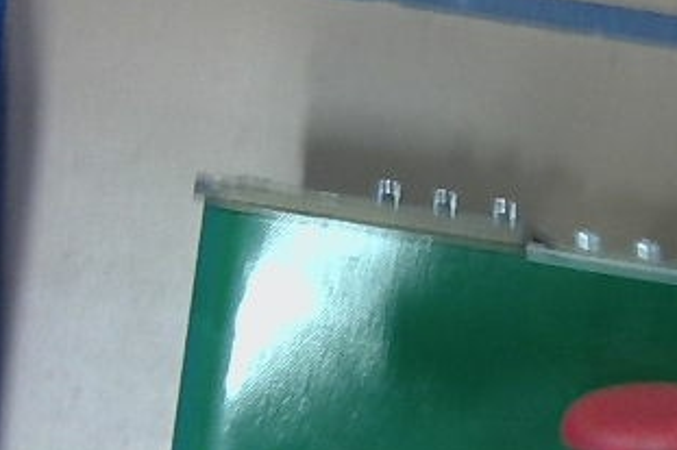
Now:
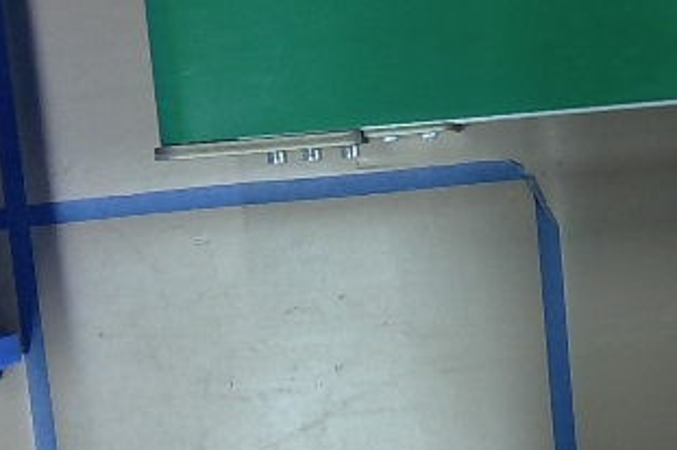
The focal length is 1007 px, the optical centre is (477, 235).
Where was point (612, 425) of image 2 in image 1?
out of view
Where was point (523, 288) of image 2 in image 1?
out of view
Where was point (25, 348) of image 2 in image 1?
out of view
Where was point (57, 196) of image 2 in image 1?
out of view
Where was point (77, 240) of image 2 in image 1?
out of view
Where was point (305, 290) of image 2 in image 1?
out of view
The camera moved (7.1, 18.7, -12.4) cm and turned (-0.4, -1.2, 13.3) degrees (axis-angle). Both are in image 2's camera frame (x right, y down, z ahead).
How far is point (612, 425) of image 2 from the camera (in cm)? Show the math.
Match in image 1: out of view, so can't triangulate
Estimated depth ≈ 46.0 cm
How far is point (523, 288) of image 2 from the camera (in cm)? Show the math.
Match in image 1: out of view, so can't triangulate
Estimated depth ≈ 45.6 cm
